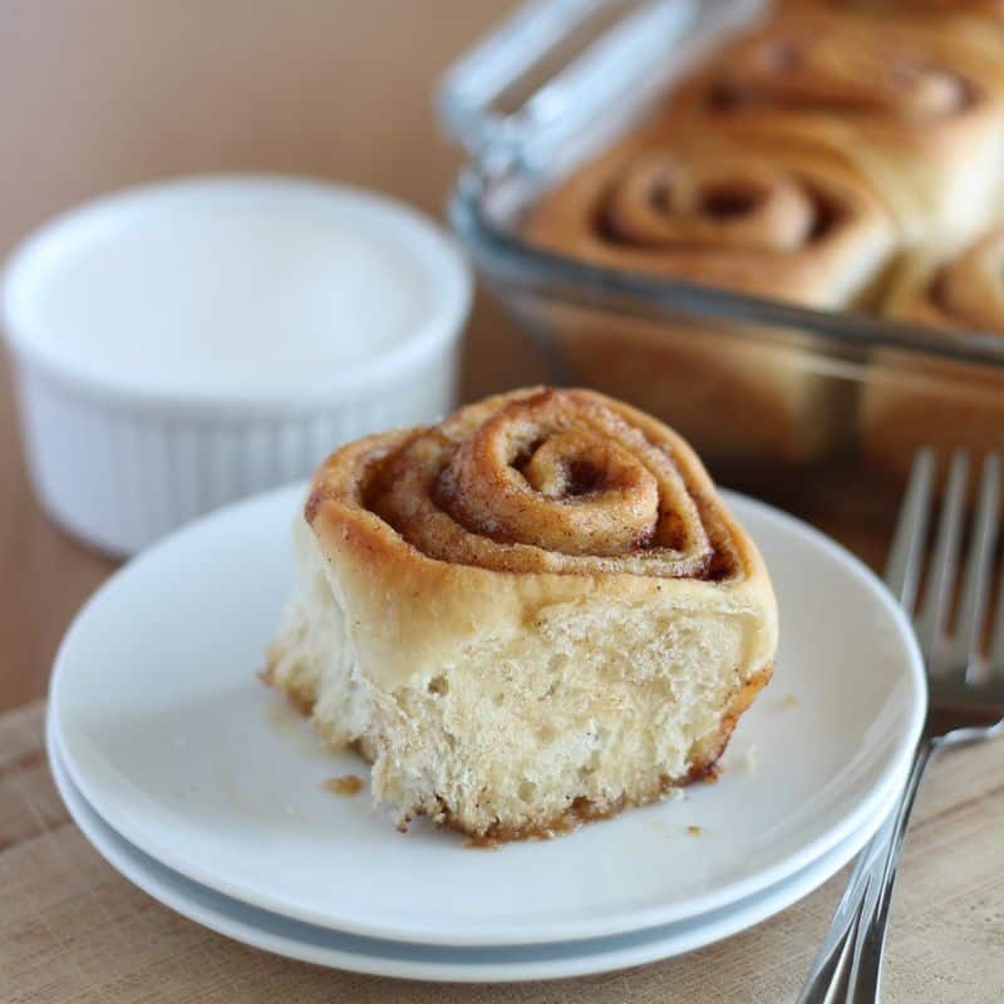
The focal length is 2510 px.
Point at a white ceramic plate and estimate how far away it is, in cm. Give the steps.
Location: (428, 887)
Edges: (58, 731), (899, 774)
Apparent span = √((899 - 58)² + (774 - 731)²) = 842 px
Physical span ≈ 15.6 cm
Distance from the camera = focal length · physical span / apparent span = 2510 · 15.6 / 842 = 46.5 cm
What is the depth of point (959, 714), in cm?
50.6
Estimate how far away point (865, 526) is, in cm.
61.5
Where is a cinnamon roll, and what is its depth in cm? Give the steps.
Location: (526, 615)
Edges: (289, 611), (774, 615)
Apparent span = √((774 - 289)² + (615 - 611)²) = 485 px
Physical span ≈ 8.9 cm
Distance from the camera = focal length · physical span / apparent span = 2510 · 8.9 / 485 = 46.1 cm
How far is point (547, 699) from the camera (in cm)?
45.8
